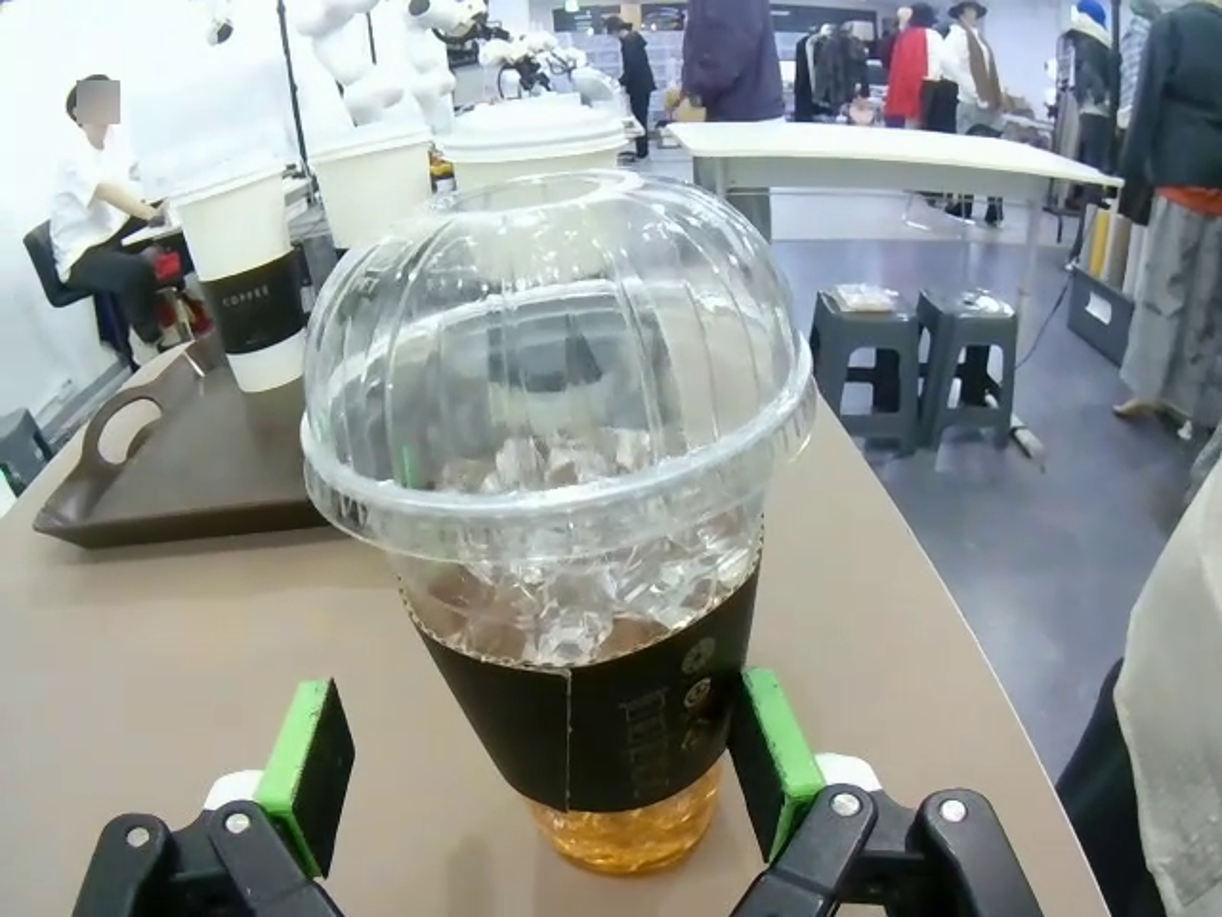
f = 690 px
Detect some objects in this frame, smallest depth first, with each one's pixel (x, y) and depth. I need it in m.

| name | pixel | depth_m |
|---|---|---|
| clear plastic iced drink cup | [562, 411] | 0.092 |
| white paper cup | [489, 144] | 0.283 |
| brown serving tray | [220, 459] | 0.398 |
| white paper cup | [235, 230] | 0.404 |
| white paper cup | [369, 180] | 0.405 |
| white table | [739, 155] | 1.393 |
| gray plastic stool | [961, 327] | 1.716 |
| gray plastic stool | [837, 333] | 1.727 |
| gray plastic stool | [25, 451] | 1.875 |
| black office chair | [37, 241] | 1.990 |
| red coat | [909, 65] | 4.318 |

